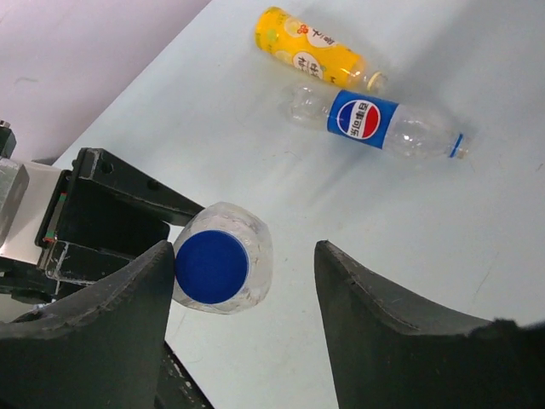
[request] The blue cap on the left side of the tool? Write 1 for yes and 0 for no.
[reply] 1
